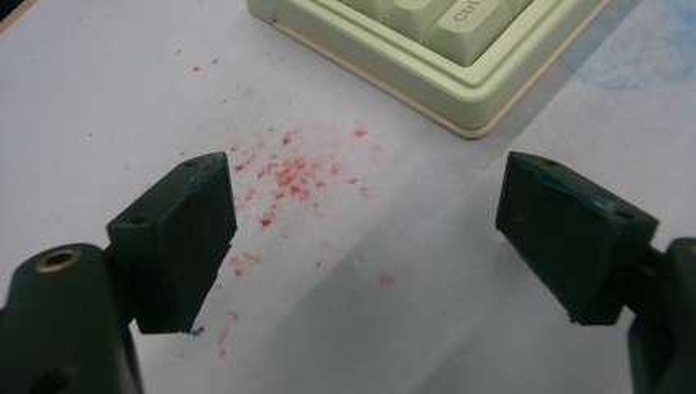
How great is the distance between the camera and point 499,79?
10.7 centimetres

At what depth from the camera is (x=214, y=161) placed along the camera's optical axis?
9.5cm

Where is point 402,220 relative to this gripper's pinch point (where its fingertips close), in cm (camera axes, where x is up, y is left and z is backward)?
(-1.3, -1.4, -1.2)

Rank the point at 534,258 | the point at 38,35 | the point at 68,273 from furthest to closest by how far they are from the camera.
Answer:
1. the point at 38,35
2. the point at 534,258
3. the point at 68,273

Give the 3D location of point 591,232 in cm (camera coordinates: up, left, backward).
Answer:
(-0.7, -4.8, -7.0)

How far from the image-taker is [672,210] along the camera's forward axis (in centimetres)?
9.6

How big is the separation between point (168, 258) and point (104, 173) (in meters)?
0.14

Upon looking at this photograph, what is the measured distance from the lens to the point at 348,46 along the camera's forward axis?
138mm

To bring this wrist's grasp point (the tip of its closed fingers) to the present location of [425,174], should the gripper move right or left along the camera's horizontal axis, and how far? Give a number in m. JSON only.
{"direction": "right", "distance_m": 0.022}

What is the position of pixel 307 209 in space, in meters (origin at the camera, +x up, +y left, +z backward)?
(-0.004, 0.015, -0.134)

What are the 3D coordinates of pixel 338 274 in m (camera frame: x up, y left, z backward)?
(-0.026, 0.003, -0.120)

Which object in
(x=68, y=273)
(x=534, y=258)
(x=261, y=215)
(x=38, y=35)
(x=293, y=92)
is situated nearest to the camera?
(x=68, y=273)

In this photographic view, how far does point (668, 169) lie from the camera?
100 mm

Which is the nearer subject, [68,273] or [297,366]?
[68,273]

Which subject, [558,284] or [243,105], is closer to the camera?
[558,284]

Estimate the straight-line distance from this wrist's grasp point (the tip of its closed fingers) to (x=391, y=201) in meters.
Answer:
0.02

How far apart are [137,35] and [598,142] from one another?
0.842ft

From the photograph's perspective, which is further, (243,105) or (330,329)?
(243,105)

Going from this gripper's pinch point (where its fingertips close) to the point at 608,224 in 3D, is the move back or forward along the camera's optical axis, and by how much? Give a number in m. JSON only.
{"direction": "back", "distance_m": 0.041}

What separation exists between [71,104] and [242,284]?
0.18 metres

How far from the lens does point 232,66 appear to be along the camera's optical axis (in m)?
0.18

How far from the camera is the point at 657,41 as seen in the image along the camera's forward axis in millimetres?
115

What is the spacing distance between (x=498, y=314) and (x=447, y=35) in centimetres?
8.4

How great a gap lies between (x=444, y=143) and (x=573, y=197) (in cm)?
5.8

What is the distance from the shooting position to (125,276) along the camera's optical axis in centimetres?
7.0

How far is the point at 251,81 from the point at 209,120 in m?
0.03

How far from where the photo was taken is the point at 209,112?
0.569 feet
